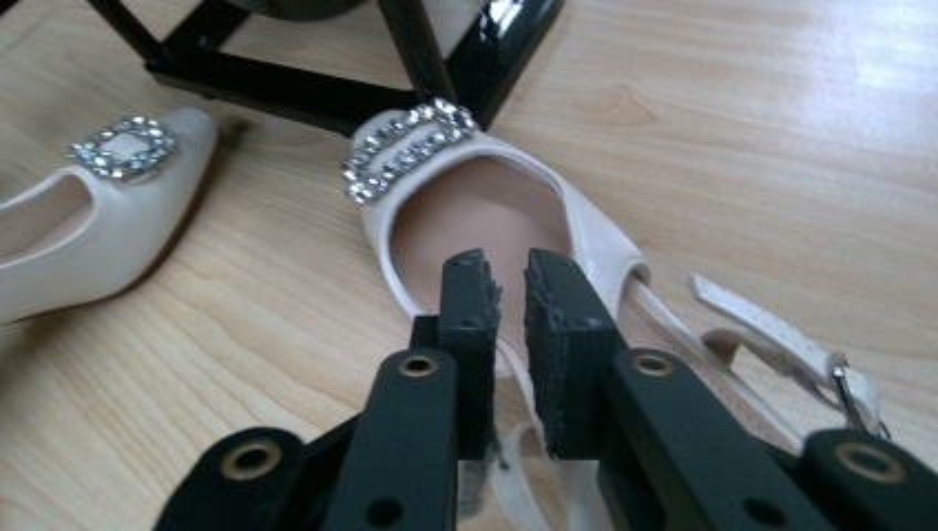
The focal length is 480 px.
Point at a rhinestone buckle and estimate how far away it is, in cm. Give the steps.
Pixel: (370, 182)
Opposite edges: (345, 186), (460, 108)
Size in pixels = sqrt((460 - 345)^2 + (186 - 108)^2) = 139 px
Actual size ≈ 5.5 cm
Distance = focal length * actual size / size in pixels = 480 * 5.5 / 139 = 19.0 cm
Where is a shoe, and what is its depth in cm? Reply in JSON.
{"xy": [91, 224], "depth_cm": 22.1}
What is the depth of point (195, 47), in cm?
32.8
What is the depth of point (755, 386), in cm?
15.8
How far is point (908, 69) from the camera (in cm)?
19.6
